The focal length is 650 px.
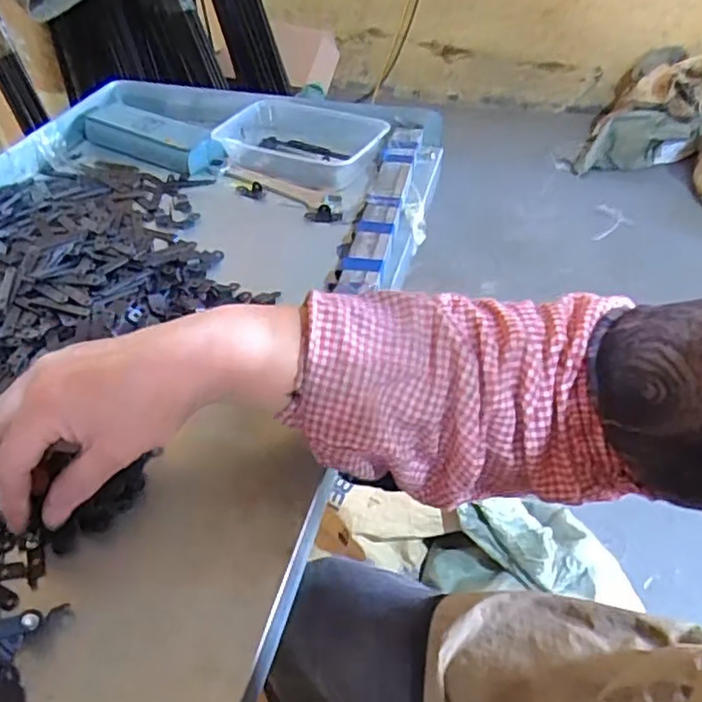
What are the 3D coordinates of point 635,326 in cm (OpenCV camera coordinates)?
(14.2, -1.2, 33.9)

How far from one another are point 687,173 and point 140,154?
2268 millimetres

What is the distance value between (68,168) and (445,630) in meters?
0.562

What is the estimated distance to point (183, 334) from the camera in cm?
32.8

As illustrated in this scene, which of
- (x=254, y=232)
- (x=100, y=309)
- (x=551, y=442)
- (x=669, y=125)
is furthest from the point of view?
(x=669, y=125)

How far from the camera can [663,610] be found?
1203 mm

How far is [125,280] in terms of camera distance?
0.488 metres

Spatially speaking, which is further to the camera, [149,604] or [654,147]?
[654,147]

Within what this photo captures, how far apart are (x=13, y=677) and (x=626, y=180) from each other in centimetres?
243.9

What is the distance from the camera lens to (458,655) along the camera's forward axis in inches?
19.42

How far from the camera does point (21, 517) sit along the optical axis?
1.065 ft

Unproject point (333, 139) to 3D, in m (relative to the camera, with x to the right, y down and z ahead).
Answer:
(-0.020, -0.228, 0.697)

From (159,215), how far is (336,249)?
6.77 inches

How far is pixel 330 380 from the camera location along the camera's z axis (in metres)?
0.333

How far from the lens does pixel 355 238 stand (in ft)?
1.771

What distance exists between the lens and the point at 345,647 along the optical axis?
0.502 m

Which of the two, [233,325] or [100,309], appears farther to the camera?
[100,309]

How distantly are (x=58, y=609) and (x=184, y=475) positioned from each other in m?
0.097

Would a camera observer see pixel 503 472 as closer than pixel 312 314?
No

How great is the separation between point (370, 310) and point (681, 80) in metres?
2.374

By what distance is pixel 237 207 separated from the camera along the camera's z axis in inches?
24.15

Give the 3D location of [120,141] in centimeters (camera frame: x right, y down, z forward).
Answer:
(-24.8, -22.5, 67.4)

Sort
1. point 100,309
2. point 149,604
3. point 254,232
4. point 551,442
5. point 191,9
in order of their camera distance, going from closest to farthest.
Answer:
1. point 149,604
2. point 551,442
3. point 100,309
4. point 254,232
5. point 191,9
